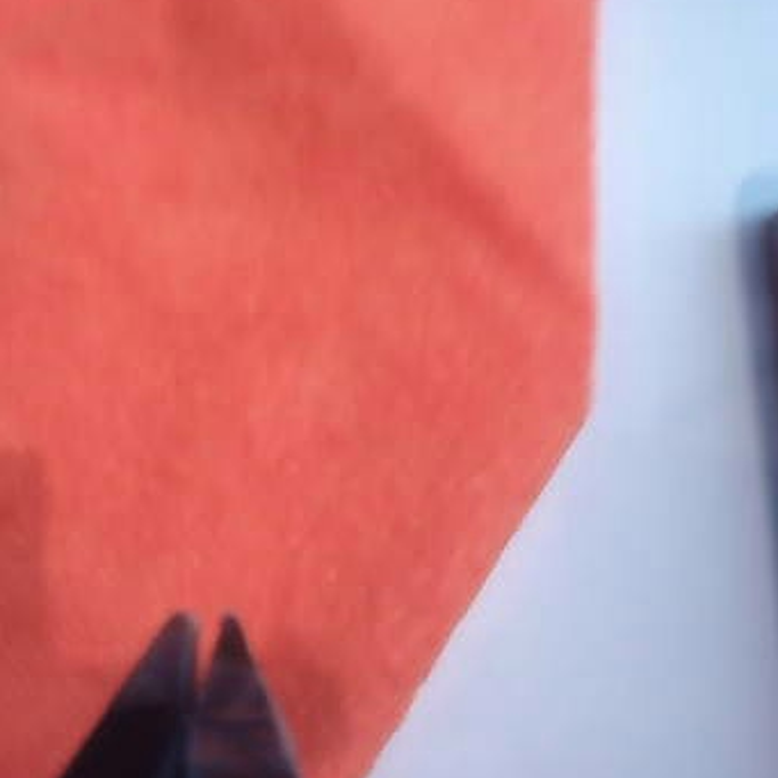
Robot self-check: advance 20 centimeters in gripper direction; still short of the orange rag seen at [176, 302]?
no
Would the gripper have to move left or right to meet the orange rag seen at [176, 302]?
left
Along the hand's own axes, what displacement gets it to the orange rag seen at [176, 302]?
1.6 centimeters to the left, 2.7 centimeters down and 10.4 centimeters forward
